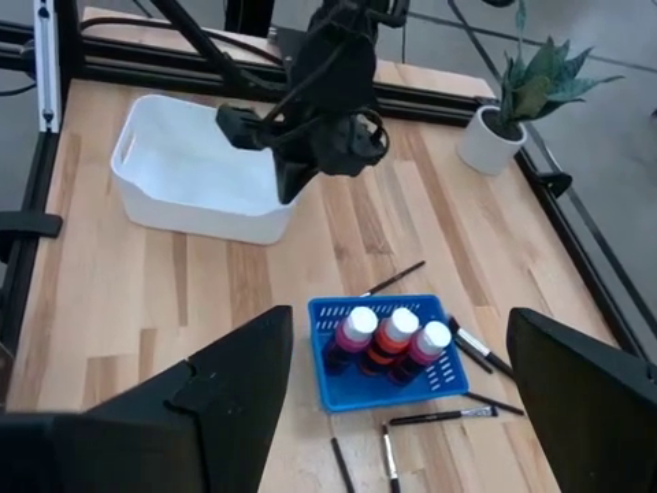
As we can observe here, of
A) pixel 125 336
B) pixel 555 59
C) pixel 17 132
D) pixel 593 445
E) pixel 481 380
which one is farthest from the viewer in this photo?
pixel 17 132

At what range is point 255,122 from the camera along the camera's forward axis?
0.420 meters

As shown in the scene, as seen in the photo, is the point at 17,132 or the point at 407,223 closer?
the point at 407,223

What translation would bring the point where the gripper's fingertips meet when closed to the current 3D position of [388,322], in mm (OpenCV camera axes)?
(39, 53, 312)

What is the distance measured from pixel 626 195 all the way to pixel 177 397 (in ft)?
10.113

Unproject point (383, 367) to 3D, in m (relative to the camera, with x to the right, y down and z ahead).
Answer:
(0.059, 0.127, 0.462)

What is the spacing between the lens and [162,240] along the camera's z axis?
51.8cm

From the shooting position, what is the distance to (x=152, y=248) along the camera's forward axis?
0.509 metres

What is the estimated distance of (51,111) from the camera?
564 mm

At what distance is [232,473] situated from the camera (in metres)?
0.072

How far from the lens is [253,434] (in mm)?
81

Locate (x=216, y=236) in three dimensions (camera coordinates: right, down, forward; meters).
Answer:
(-0.129, -0.012, 0.532)

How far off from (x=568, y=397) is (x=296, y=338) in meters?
0.426

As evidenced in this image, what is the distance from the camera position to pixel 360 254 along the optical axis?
584mm

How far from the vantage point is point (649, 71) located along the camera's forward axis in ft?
12.462

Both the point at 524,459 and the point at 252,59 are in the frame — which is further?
the point at 252,59

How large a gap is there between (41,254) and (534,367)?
508mm

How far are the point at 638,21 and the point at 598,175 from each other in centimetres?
311.0

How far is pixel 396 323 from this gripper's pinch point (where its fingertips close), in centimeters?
31.2

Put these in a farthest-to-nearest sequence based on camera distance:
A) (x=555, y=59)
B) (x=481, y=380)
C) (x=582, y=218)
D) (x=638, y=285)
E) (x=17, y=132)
(x=582, y=218) → (x=638, y=285) → (x=17, y=132) → (x=555, y=59) → (x=481, y=380)

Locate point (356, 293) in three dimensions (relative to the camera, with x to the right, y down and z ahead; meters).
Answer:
(0.036, 0.058, 0.546)

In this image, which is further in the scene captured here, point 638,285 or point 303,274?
point 638,285

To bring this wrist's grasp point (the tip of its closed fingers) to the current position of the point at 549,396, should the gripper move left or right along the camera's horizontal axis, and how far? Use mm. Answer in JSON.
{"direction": "right", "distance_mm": 25}

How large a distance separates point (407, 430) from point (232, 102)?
52.6cm

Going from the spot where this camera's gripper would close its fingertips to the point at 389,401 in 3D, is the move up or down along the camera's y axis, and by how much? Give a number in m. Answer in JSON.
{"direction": "down", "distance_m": 0.127}

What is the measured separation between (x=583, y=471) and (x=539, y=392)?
17mm

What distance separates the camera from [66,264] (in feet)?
1.550
